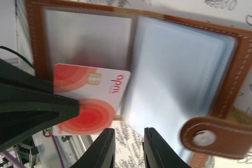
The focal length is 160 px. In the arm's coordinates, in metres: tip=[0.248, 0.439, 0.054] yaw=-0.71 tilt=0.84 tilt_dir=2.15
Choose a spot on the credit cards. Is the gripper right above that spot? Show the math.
Credit cards: at (95, 95)
Where the gripper would land: (166, 117)
Gap right in the image ≈ -0.049 m
Gap up in the image ≈ 0.011 m
Image right, in the arm's axes = (cos(yaw), sin(yaw)) = (cos(-0.71), sin(-0.71)) = (0.758, -0.652)
Image up, in the arm's axes = (-sin(yaw), cos(yaw)) = (0.652, 0.758)
Move = gap right × image right + gap up × image up = -0.049 × (0.758, -0.652) + 0.011 × (0.652, 0.758) = (-0.030, 0.040) m
Target = tip + move = (0.248, 0.439) + (-0.030, 0.040) = (0.218, 0.479) m
Distance to move = √((-0.030)² + 0.040²) = 0.050 m
Lined up (within 0.02 m)? 0.050 ≥ 0.02, so no
